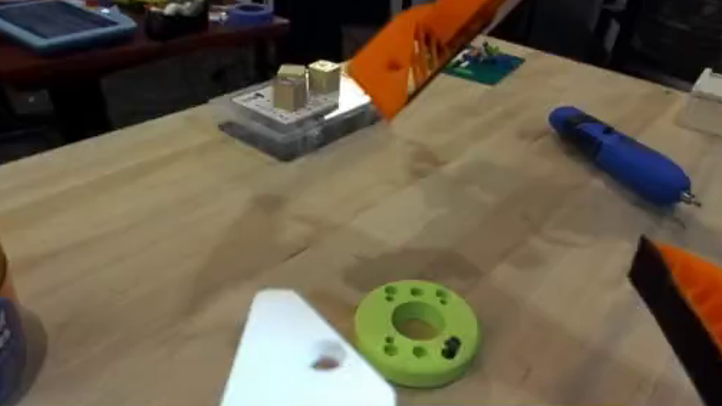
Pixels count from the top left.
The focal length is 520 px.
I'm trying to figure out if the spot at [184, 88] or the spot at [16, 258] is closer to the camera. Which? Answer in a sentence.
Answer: Looking at the spot at [184, 88] and the spot at [16, 258], what sits nearer the lens is the spot at [16, 258].
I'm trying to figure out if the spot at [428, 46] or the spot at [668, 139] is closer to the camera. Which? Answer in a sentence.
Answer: Looking at the spot at [428, 46] and the spot at [668, 139], what sits nearer the lens is the spot at [428, 46].
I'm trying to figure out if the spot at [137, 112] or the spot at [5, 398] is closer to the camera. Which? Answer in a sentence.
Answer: Looking at the spot at [137, 112] and the spot at [5, 398], what sits nearer the lens is the spot at [5, 398].
